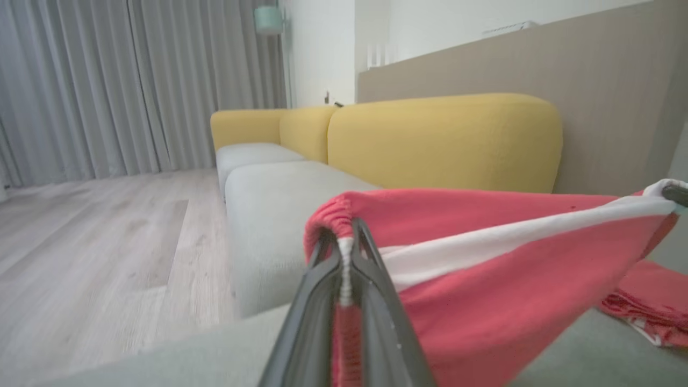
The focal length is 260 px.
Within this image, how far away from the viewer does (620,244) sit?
5.75 inches

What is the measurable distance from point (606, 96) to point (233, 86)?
3.37m

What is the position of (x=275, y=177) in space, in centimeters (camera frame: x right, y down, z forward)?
(-29.3, -11.8, 113.1)

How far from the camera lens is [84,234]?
1.44 metres

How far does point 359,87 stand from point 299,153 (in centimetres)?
65.6

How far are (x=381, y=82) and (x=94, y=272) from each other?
1.70 metres

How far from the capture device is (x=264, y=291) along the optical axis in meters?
0.54

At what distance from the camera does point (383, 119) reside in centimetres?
106.5

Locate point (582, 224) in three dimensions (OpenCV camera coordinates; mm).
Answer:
(130, 11, 139)

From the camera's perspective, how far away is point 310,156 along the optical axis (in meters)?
1.81

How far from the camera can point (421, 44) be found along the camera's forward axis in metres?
1.55

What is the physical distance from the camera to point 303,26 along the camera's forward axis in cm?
247.7

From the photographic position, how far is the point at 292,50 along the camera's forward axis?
9.486ft

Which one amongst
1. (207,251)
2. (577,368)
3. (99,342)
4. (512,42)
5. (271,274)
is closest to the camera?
(577,368)

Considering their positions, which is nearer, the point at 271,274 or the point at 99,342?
the point at 271,274

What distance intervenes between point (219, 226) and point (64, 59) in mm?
2679

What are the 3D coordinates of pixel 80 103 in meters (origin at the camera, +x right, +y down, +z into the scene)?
(-2.644, -1.021, 2.512)

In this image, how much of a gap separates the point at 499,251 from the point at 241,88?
3.60 m

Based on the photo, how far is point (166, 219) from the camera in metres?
1.63

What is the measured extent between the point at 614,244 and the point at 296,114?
2.14 m

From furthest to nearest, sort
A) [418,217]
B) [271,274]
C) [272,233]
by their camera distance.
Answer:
1. [272,233]
2. [271,274]
3. [418,217]

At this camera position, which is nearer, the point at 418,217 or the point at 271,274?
the point at 418,217
